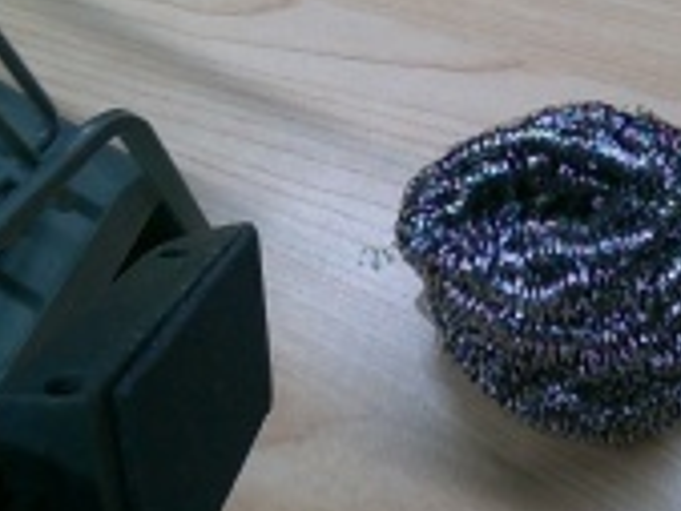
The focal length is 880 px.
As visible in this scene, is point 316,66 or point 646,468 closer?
point 646,468

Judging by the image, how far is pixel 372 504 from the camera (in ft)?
0.550

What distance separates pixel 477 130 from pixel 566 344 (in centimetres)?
8.4

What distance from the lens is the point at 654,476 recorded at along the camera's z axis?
0.158m

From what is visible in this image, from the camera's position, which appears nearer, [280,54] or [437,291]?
[437,291]

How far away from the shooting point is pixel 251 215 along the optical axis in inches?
8.09

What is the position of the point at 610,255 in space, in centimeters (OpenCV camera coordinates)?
(4.0, 0.0, 12.6)

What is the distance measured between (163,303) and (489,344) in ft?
0.233

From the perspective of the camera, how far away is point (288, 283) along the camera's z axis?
19.5cm

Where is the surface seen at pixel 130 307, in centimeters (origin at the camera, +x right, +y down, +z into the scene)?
(-1.9, 0.5, 8.5)

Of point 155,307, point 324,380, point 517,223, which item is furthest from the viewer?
point 324,380

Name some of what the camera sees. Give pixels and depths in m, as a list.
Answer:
- steel scourer [586, 259]: 0.126 m

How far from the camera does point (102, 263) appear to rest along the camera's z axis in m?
0.166

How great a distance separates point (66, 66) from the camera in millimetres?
240

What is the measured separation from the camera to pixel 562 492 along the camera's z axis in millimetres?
161

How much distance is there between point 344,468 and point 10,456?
0.347 ft

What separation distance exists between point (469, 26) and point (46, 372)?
0.170m

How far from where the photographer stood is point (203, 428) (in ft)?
0.286
